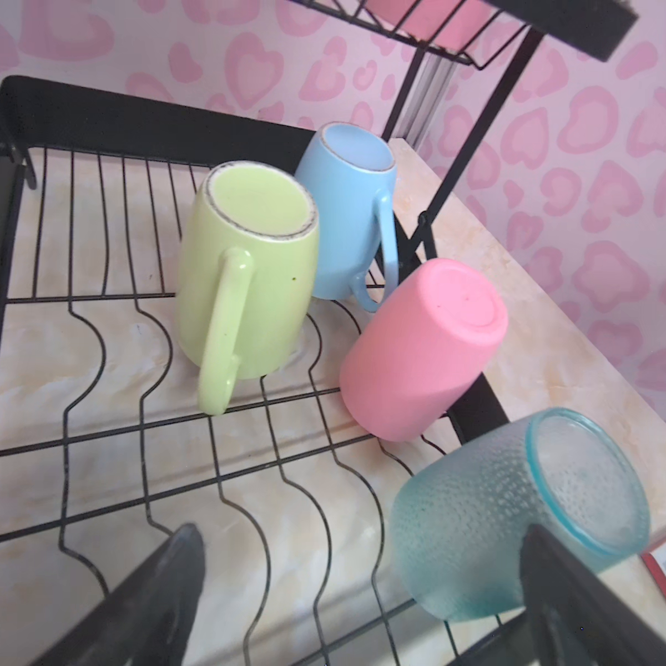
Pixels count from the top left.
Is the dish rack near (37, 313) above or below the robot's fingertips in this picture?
Above.

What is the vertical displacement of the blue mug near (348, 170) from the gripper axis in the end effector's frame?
Up by 67mm.

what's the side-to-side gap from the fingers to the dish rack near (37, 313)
Left by 196mm.

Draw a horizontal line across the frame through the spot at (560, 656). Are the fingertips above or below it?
Above.

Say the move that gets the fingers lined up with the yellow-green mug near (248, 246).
Left by 52mm and up by 43mm.

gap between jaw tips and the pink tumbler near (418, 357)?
Approx. 122mm.

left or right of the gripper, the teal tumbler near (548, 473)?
Right.

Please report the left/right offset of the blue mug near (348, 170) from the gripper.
Left by 8mm.

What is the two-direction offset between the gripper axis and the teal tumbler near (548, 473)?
Right by 75mm and down by 26mm.

